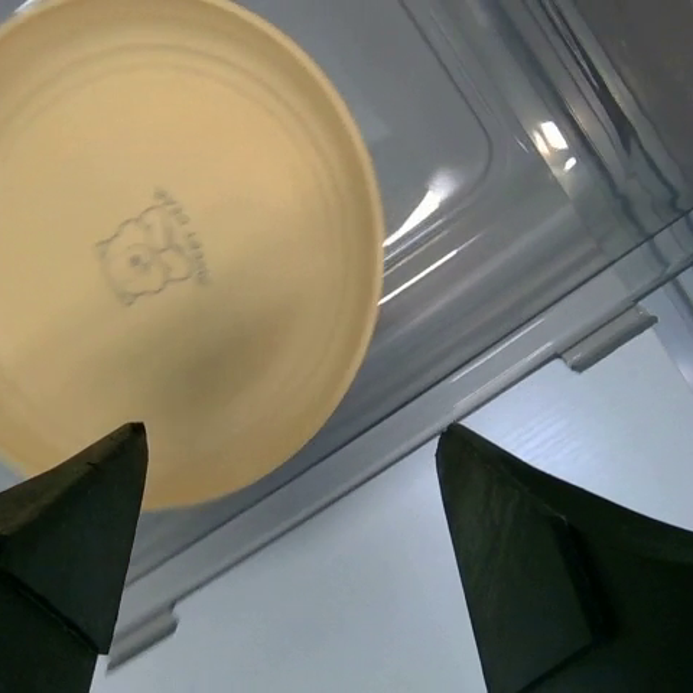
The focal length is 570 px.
Input: Distance, please: fingertips to the plate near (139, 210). No need to be exact. Reply in plain English.
Output: From the fingertips, the distance to the plate comes to 131 millimeters.
